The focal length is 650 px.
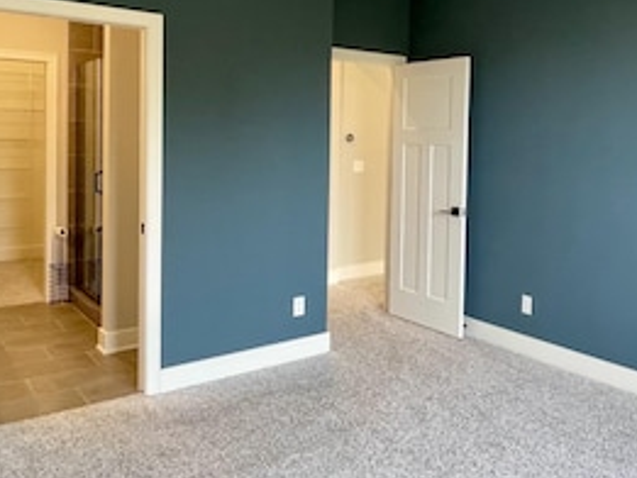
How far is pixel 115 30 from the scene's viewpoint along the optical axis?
4.44m

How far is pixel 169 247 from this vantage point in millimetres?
3839

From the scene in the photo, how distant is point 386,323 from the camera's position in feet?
16.9

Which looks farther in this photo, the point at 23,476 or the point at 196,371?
the point at 196,371

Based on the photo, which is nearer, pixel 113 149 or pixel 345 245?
pixel 113 149

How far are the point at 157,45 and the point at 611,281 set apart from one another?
2947 millimetres

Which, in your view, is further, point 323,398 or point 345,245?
point 345,245

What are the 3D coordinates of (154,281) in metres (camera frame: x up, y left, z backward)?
(-0.20, 0.86, -3.82)

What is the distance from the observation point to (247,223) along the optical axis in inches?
160

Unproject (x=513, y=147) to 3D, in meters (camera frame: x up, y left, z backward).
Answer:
(0.65, -1.37, -4.33)

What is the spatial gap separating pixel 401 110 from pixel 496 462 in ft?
9.53

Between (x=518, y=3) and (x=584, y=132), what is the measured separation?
3.45 feet

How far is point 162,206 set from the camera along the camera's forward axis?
378 cm

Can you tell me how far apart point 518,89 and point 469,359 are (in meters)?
1.85

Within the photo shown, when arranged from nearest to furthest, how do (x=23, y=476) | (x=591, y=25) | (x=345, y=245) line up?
(x=23, y=476) → (x=591, y=25) → (x=345, y=245)

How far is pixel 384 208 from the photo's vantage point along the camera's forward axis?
6766 mm

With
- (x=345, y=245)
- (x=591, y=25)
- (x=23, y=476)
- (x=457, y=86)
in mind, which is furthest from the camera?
(x=345, y=245)

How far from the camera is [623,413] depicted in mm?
3425

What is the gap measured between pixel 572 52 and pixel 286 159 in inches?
76.4

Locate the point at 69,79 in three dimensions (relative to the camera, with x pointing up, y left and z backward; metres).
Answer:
(1.42, 2.09, -5.86)

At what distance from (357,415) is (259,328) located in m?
0.96

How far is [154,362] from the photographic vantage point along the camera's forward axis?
12.7ft

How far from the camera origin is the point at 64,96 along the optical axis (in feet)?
19.6
